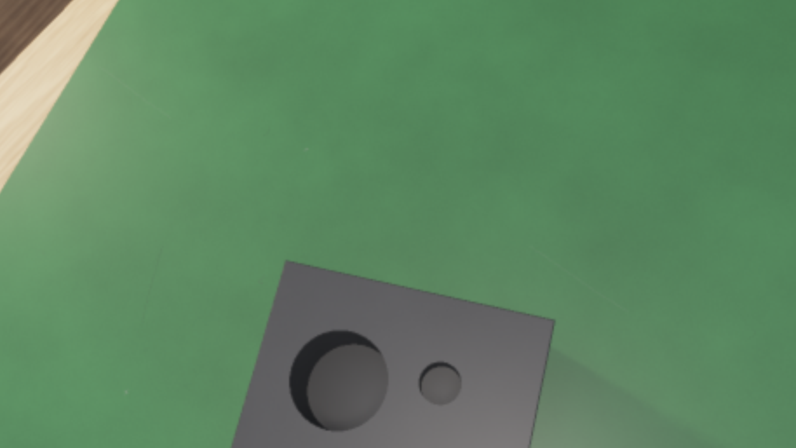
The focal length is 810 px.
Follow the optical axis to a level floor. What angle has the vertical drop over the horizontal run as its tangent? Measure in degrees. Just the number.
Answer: 71
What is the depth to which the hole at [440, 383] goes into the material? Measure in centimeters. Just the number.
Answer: 1.1
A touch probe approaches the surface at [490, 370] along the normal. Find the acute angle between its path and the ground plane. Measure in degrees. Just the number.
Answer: 90
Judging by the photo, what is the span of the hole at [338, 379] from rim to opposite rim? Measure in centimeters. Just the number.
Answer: 3.0
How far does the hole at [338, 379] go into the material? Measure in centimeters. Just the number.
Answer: 2.7
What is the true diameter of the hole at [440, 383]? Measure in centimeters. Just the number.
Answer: 1.2
